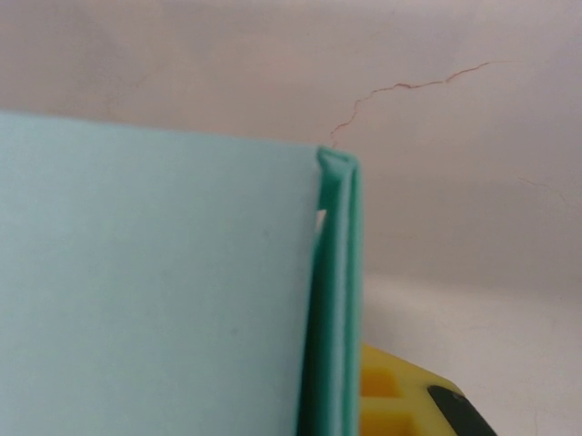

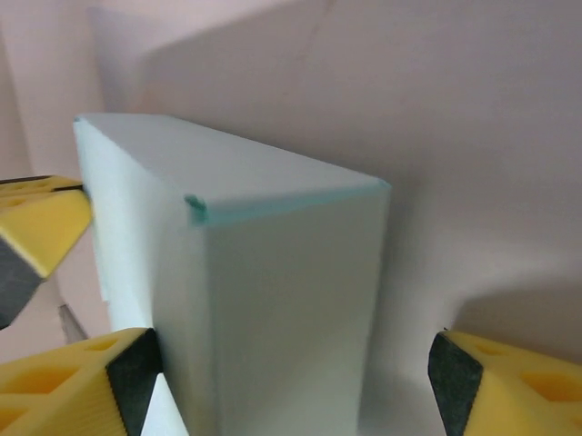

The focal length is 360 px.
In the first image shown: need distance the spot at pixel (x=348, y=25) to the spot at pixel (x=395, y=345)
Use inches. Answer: 7.0 inches
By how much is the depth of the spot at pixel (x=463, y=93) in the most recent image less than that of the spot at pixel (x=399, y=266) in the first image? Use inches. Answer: 3.8 inches
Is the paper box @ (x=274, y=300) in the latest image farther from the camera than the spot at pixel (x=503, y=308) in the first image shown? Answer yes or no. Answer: No
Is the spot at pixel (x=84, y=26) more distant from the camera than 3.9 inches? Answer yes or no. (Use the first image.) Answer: Yes
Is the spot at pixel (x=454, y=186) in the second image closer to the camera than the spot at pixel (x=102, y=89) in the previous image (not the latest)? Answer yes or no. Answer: Yes
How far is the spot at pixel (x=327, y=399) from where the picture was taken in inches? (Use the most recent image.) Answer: 3.8 inches
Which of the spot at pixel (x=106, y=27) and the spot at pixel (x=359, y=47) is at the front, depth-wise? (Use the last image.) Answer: The spot at pixel (x=359, y=47)
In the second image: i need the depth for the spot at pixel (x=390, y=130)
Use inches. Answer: 3.7 inches
